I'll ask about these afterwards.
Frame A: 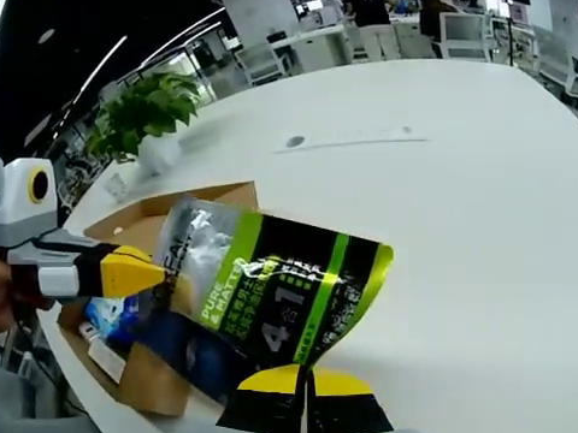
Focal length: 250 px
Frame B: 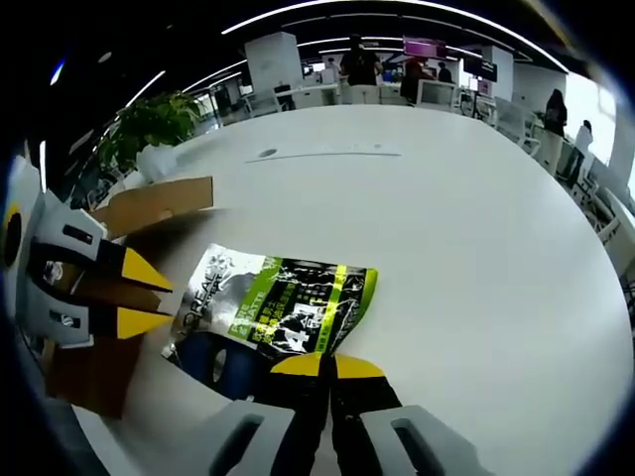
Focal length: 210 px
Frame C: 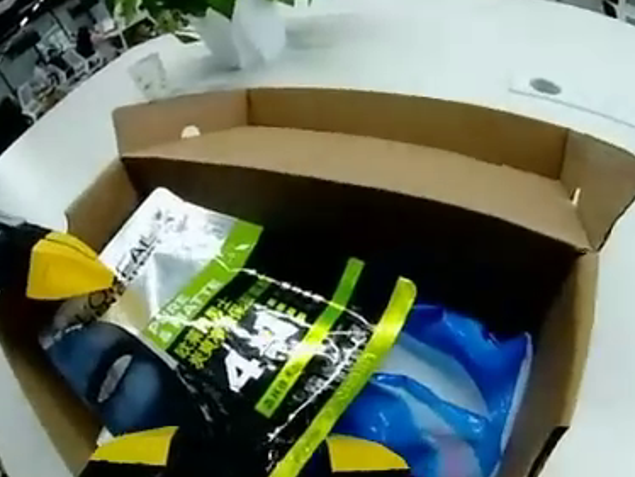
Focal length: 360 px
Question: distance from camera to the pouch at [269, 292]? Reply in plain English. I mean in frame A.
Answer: Close to 13.3 cm.

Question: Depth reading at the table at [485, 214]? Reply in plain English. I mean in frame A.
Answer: 23.0 cm or so.

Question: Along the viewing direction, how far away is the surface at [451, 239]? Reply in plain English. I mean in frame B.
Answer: It's roughly 17.0 cm from the lens.

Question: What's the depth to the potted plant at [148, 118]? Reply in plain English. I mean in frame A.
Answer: About 57.0 cm from the camera.

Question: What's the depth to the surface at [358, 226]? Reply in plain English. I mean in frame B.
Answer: About 19.6 cm.

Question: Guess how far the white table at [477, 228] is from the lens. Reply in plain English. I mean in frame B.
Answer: 17.5 cm from the camera.

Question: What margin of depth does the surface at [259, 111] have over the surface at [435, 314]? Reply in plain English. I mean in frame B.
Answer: Roughly 233.8 cm farther from the camera.

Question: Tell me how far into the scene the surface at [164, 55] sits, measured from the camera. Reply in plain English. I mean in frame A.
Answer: Approximately 468.9 cm.

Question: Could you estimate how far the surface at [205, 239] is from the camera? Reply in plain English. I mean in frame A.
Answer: Its depth is about 16.5 cm.

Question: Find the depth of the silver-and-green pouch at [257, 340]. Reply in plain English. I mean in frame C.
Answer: Looks like 13.3 cm.

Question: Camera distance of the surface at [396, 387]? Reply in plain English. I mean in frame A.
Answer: That's 15.6 cm.

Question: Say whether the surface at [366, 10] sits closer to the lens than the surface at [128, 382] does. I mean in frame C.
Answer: No

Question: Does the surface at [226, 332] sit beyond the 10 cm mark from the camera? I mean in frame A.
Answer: Yes

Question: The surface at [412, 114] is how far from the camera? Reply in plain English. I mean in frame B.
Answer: The surface at [412, 114] sits about 54.2 cm away.

